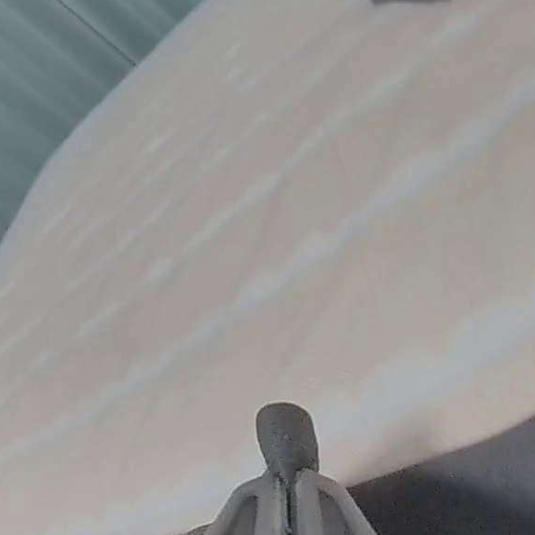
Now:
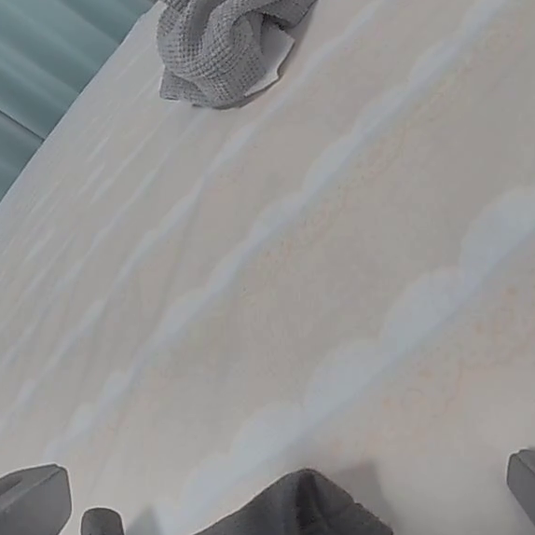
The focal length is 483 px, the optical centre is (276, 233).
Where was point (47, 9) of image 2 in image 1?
out of view
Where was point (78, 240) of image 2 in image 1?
[222, 127]
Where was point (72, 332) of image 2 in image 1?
[229, 207]
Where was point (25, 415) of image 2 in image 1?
[161, 290]
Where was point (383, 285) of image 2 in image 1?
out of view
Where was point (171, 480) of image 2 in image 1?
[429, 332]
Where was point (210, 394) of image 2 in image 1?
[479, 242]
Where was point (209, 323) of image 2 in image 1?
[461, 178]
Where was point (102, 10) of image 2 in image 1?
out of view
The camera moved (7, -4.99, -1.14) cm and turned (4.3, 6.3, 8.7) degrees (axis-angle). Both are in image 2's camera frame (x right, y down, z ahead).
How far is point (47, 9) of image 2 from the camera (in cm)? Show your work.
In image 1: out of view, so can't triangulate
Depth by eye ≈ 129.5 cm
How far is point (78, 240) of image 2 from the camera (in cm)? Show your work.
In image 1: (222, 127)
Lens distortion: too large to triangulate
Depth by eye ≈ 38.2 cm
